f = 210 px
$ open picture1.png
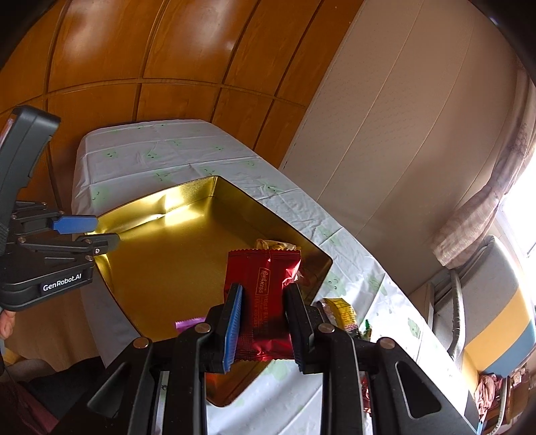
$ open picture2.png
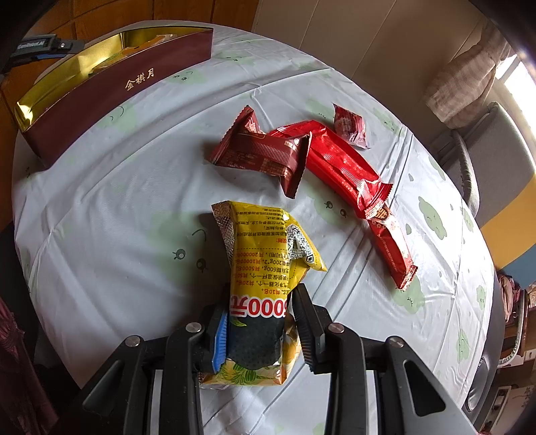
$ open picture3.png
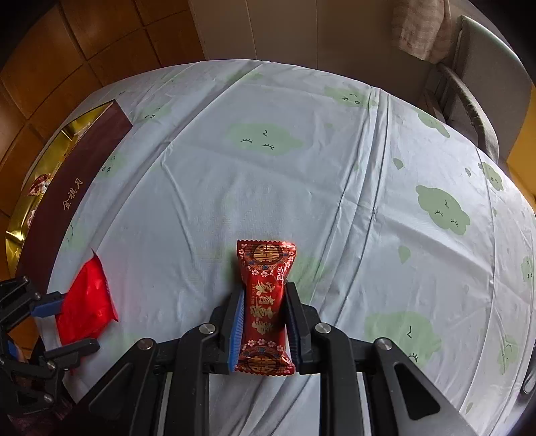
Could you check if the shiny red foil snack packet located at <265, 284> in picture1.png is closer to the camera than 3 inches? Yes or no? no
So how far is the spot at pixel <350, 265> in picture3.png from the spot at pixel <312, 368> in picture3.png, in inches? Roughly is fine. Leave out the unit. 3
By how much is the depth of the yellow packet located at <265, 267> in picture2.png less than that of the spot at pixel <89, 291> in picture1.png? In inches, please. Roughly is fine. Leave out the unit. 4
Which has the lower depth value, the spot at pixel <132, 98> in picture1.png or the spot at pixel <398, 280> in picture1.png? spot at pixel <132, 98> in picture1.png
